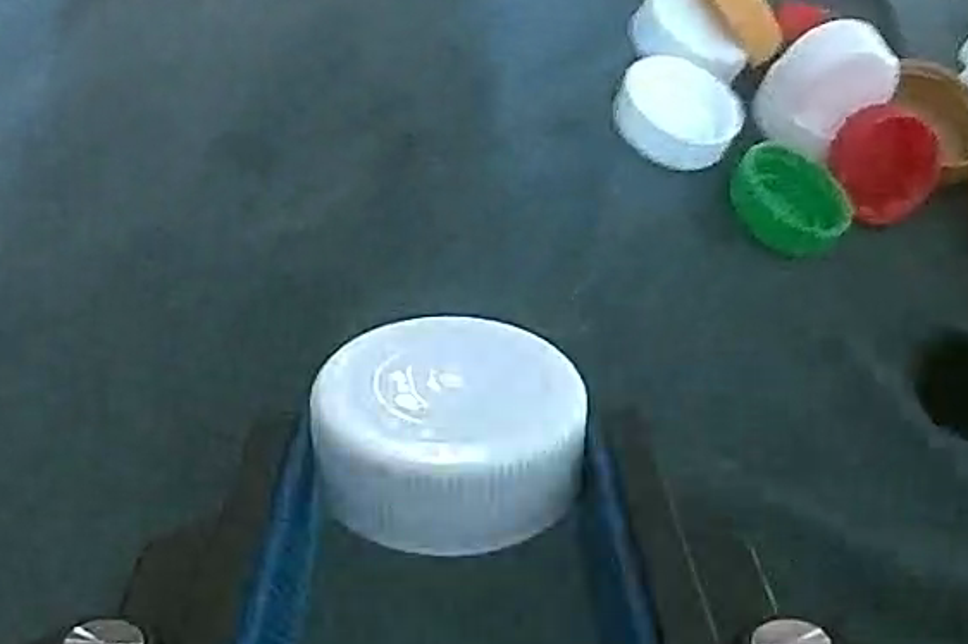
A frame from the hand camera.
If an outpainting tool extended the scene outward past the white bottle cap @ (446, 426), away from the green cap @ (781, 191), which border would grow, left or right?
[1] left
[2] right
1
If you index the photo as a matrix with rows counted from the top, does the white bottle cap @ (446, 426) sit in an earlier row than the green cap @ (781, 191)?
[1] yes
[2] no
2
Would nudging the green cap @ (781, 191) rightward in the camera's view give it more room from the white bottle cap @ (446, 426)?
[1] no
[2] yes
2
